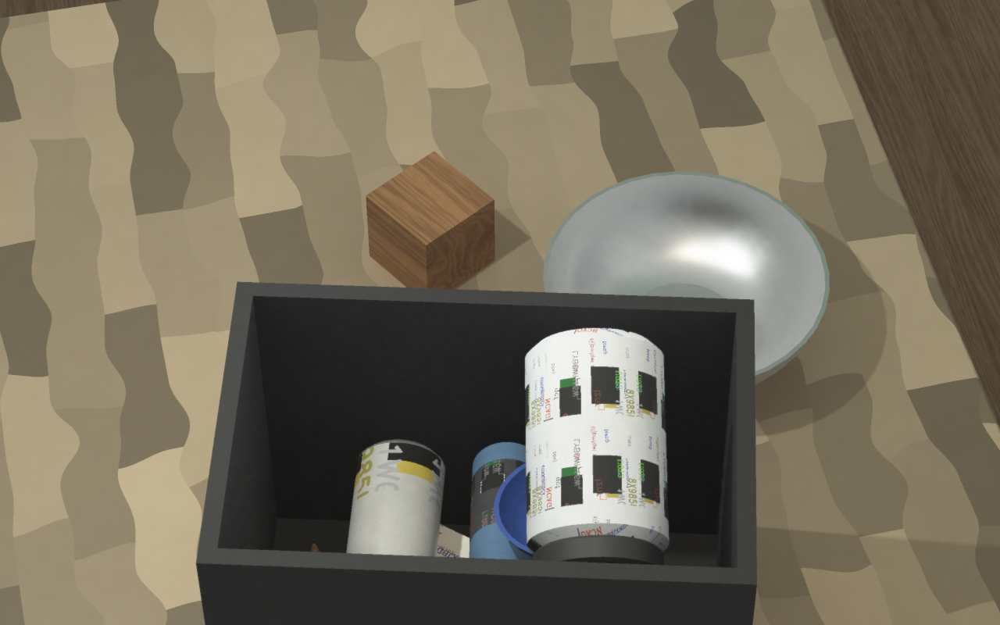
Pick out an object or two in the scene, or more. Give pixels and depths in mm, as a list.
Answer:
- bowl (698, 253): 1944 mm
- jar (596, 448): 1553 mm

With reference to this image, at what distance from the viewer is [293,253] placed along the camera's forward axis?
1.961m

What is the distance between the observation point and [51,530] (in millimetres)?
1810

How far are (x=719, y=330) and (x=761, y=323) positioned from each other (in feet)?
0.869

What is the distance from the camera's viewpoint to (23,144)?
2.030 m

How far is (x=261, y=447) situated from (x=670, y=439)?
248mm

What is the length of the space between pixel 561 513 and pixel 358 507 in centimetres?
17.2

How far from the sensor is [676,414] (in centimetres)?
171.0

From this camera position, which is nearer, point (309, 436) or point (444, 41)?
point (309, 436)

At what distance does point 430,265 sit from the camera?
6.238ft

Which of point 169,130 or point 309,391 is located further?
point 169,130

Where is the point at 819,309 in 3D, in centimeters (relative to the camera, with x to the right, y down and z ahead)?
(20.9, -0.2, 185.7)

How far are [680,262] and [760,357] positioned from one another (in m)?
0.101

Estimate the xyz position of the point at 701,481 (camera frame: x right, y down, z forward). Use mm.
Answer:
(125, 105, 1760)

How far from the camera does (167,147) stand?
2.028 m

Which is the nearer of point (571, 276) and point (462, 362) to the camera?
point (462, 362)

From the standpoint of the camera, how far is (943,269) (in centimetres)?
312.4

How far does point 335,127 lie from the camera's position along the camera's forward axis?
2.039m
